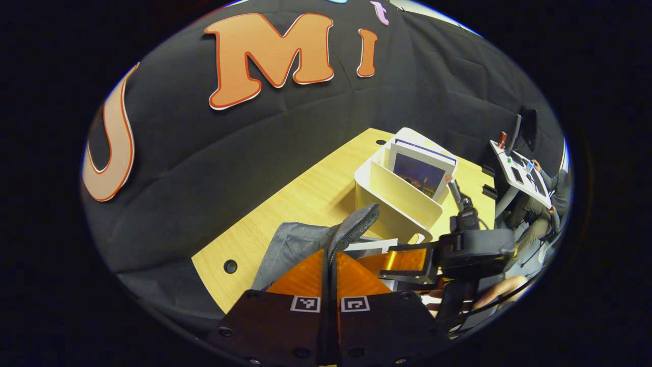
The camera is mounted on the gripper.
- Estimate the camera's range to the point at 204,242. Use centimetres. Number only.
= 42.0
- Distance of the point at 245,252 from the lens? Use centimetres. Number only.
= 42.5
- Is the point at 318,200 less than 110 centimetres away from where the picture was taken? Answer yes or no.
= Yes
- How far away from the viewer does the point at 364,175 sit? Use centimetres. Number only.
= 40.1
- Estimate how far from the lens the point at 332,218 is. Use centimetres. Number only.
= 49.6
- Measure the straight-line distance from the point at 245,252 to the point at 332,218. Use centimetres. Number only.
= 30.1
